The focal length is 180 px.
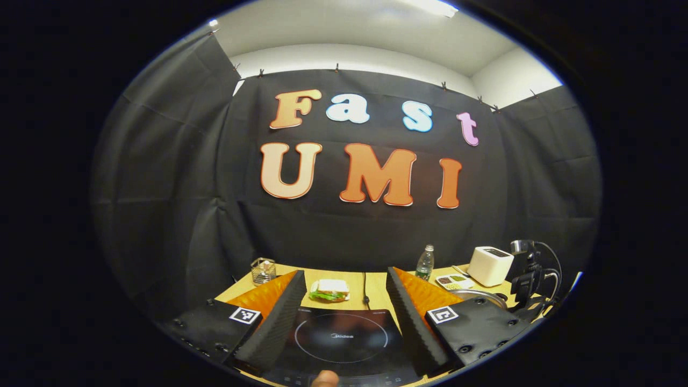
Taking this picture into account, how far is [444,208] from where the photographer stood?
0.84 m

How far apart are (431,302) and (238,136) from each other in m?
1.18

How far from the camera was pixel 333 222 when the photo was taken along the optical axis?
0.84 meters

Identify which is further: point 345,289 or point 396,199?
point 396,199

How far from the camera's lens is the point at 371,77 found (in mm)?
920

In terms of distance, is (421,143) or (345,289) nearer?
(345,289)

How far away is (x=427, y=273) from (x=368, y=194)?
505 millimetres

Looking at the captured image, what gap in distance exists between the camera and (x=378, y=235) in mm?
837

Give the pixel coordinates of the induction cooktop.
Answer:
[344, 338]

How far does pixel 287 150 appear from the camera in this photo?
0.87m

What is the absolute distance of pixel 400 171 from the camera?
0.85m

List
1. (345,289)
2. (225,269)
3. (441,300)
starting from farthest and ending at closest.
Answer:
(225,269)
(345,289)
(441,300)

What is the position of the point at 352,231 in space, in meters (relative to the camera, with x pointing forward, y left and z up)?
(0.839, -0.046, -0.202)

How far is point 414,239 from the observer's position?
2.736 ft

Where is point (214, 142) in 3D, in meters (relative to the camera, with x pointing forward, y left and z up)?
(0.756, 0.760, 0.359)

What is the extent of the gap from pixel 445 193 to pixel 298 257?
35.31 inches

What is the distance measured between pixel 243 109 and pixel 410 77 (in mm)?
1316

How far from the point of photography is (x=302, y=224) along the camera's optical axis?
0.84 meters
